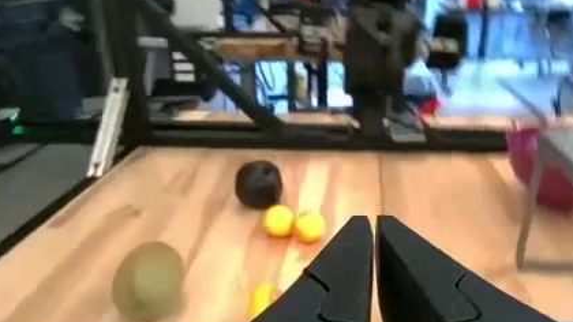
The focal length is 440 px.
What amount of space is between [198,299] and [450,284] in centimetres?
35.2

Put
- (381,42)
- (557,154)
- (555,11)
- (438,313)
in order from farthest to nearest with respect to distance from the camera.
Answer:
1. (555,11)
2. (381,42)
3. (557,154)
4. (438,313)

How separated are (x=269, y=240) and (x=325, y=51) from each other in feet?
0.71

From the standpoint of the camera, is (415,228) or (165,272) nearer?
(165,272)

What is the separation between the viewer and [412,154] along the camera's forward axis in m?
0.67

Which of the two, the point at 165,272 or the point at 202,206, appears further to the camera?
the point at 202,206

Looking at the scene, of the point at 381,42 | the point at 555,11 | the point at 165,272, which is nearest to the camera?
the point at 165,272

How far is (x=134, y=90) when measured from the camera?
2.315 ft

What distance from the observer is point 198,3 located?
2.13 m

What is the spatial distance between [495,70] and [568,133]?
3.71 m

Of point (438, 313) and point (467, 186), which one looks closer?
point (438, 313)

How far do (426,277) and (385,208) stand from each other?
0.46m

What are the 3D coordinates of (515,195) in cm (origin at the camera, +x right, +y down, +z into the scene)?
(29.2, 4.5, 53.3)

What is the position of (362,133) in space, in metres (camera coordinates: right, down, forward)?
(0.122, -0.044, 0.694)

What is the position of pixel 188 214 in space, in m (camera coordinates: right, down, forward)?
(-0.111, 0.063, 0.528)

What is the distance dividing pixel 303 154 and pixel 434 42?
0.28 m

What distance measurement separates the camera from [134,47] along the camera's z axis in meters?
0.68

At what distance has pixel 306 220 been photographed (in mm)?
460

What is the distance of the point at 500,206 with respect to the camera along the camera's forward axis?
0.51 metres

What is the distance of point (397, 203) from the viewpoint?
52.7 cm

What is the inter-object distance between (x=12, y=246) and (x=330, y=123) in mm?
476

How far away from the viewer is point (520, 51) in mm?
3538

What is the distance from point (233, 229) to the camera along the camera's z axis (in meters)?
0.49
